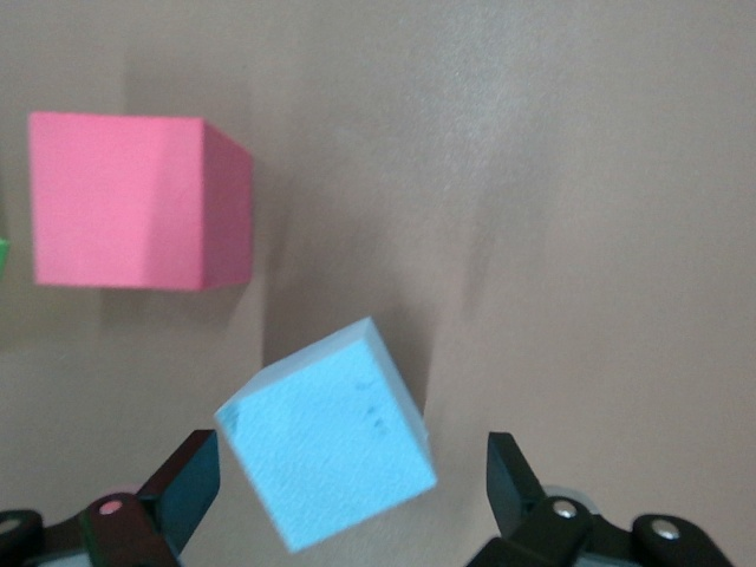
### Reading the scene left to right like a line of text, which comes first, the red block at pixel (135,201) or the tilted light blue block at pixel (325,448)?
the red block

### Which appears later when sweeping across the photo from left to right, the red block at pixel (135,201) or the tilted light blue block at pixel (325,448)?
the tilted light blue block

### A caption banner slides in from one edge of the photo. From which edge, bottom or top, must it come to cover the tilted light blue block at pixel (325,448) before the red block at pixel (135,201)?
bottom

